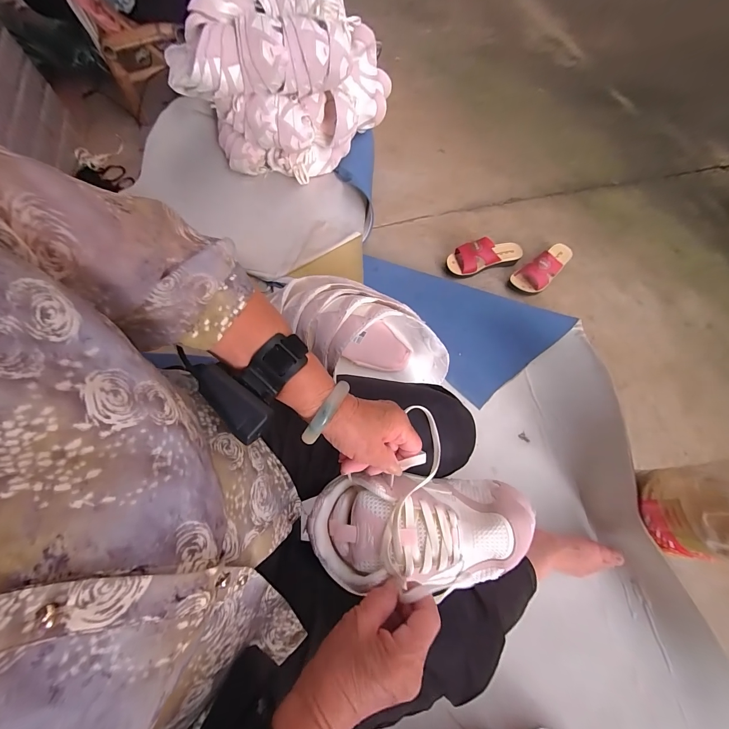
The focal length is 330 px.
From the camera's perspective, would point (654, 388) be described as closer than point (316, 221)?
Yes

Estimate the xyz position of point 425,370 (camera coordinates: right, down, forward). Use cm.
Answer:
(10.6, 1.0, 56.7)

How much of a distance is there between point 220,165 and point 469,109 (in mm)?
961

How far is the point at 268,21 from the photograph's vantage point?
0.754 meters

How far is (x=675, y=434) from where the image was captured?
0.756 meters

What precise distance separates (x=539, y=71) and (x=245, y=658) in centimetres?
207.8

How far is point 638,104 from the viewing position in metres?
1.239

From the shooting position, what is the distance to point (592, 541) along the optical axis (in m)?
0.631

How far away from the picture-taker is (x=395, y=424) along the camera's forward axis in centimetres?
29.7

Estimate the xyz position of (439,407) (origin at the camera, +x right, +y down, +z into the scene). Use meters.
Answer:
(0.087, 0.050, 0.380)

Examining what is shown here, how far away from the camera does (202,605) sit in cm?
18.1

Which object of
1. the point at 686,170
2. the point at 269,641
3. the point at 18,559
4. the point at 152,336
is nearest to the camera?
the point at 18,559

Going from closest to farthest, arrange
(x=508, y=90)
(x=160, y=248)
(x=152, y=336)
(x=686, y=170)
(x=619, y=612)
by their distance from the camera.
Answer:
1. (x=160, y=248)
2. (x=152, y=336)
3. (x=619, y=612)
4. (x=686, y=170)
5. (x=508, y=90)

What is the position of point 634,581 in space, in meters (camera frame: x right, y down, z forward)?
(0.528, 0.425, 0.639)

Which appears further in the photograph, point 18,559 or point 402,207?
point 402,207

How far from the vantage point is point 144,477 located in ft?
0.586

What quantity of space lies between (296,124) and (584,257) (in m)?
0.912

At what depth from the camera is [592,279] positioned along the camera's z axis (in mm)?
945

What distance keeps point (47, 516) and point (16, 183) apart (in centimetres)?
16.6

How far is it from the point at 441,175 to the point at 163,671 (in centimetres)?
123.5

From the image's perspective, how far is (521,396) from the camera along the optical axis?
0.800 m

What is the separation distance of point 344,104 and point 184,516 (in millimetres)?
1097

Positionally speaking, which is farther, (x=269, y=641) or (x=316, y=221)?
(x=316, y=221)
